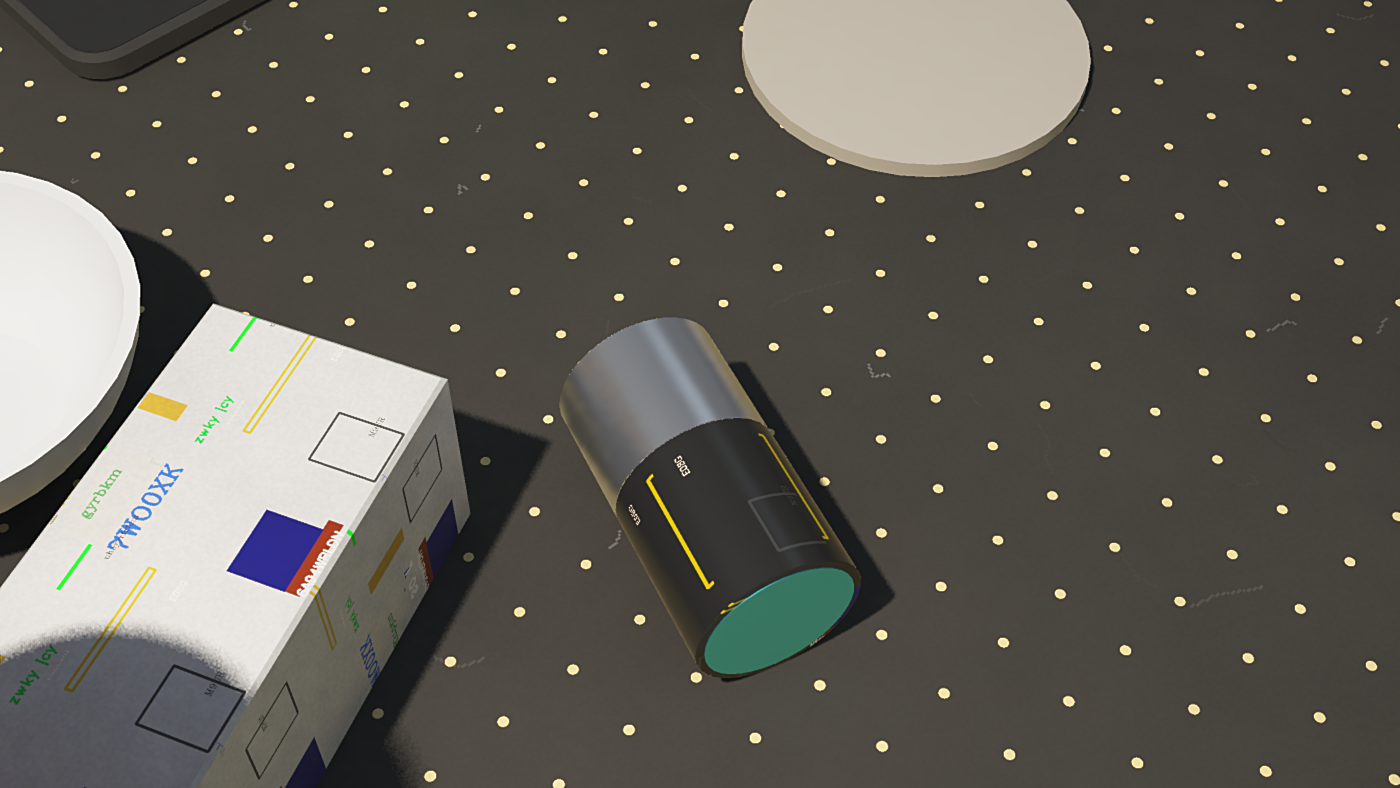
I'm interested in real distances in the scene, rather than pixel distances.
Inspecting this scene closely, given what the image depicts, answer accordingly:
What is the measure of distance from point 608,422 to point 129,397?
0.107 metres

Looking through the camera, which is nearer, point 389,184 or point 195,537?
point 195,537

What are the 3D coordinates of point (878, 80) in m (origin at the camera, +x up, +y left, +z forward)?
(0.075, -0.043, 0.399)

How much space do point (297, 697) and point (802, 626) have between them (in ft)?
0.291

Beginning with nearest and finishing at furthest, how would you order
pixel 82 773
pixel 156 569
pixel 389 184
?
pixel 82 773, pixel 156 569, pixel 389 184

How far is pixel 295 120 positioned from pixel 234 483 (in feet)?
0.467

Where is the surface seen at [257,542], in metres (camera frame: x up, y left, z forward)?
(-0.024, 0.072, 0.270)

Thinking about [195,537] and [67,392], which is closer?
[195,537]

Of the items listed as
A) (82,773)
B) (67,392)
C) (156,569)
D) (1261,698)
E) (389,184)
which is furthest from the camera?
(389,184)

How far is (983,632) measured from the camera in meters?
0.312

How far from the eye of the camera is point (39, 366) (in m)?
0.342

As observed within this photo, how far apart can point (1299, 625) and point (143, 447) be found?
0.212m

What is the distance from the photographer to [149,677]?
25.5cm

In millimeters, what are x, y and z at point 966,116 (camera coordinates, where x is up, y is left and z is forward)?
(65, -63, 392)

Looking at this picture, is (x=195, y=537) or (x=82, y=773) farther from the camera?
(x=195, y=537)

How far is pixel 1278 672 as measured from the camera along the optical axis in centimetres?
30.8

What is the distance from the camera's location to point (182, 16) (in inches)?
15.91

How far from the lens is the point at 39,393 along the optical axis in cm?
33.8

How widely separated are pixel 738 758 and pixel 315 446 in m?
0.092

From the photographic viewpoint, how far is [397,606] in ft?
0.992

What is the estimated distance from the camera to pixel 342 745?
296 millimetres

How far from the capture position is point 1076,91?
39.8cm

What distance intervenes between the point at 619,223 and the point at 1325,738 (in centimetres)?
18.1
